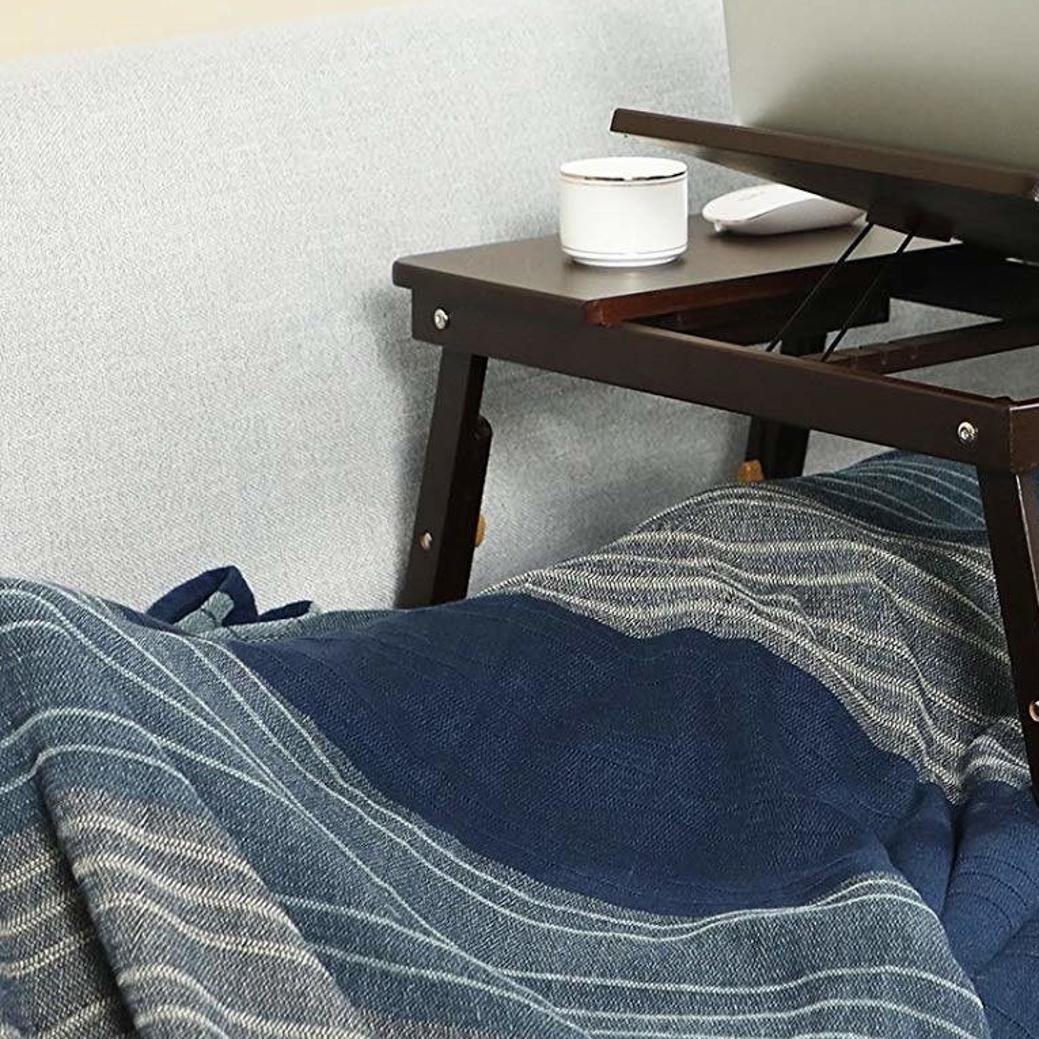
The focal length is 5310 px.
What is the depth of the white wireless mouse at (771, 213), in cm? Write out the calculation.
Endpoints: (701, 211), (861, 212)
Physical size: about 9.4 cm
Size in the image = sqrt((861 - 701)^2 + (212 - 211)^2) = 160 px
Depth = focal length * physical size / size in the image = 5310 * 9.4 / 160 = 312.0 cm
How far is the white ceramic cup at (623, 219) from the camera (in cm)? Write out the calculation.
Endpoints: (558, 213), (689, 213)
Physical size: about 7.4 cm
Size in the image = 689 - 558 = 131 px
Depth = focal length * physical size / size in the image = 5310 * 7.4 / 131 = 300.0 cm
